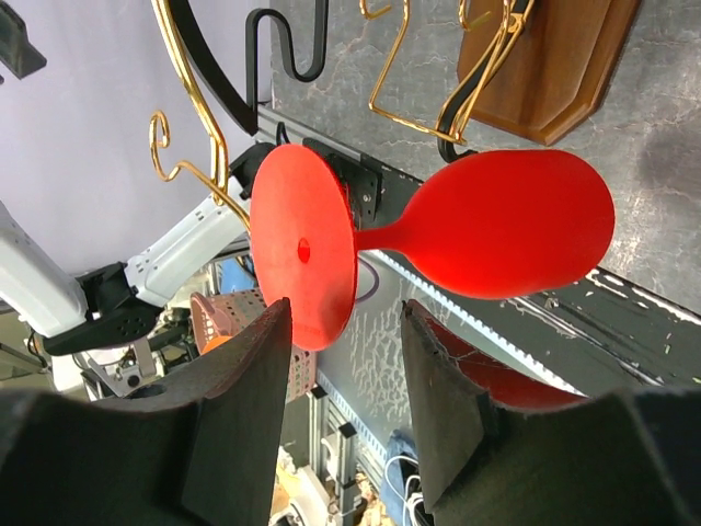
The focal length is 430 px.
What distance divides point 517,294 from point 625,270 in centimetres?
16.7

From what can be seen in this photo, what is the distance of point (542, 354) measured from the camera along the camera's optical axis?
0.403 m

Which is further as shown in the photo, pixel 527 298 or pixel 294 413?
pixel 294 413

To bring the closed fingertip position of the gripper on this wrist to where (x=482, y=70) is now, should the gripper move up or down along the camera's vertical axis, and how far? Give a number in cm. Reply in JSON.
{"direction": "up", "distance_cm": 16.2}

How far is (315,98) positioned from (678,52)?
464mm

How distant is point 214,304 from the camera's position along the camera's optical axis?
857 millimetres

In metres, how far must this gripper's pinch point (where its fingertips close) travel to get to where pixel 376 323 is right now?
0.498

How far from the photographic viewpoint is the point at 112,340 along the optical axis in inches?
21.54

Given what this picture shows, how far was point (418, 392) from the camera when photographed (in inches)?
4.58

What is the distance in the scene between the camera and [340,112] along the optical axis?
0.592 metres

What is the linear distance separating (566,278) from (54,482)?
0.759ft

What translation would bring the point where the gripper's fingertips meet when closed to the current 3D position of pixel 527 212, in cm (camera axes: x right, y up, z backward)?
(8.1, 4.0, -4.2)

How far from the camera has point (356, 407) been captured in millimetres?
767

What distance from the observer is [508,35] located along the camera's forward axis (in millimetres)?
316

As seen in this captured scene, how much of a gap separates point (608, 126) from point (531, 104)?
0.060 metres

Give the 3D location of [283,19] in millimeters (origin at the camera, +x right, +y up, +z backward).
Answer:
(-34, 125, -216)

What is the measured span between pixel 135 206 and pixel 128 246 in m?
0.082

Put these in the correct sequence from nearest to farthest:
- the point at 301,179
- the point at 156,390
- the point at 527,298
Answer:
the point at 156,390 < the point at 301,179 < the point at 527,298

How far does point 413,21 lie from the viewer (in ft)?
1.439

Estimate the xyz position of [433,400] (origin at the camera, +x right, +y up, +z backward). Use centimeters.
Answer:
(1.9, -3.1, -9.8)

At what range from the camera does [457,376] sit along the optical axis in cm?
8.3

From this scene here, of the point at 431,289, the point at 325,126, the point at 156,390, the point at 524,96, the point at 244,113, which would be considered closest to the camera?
the point at 156,390

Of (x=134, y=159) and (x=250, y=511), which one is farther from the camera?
(x=134, y=159)

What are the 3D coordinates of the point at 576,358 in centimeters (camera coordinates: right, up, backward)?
(20.0, -8.3, -37.4)

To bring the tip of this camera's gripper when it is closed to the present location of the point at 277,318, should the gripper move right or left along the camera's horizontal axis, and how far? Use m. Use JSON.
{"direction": "left", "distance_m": 0.019}

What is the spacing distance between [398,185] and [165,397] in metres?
0.476
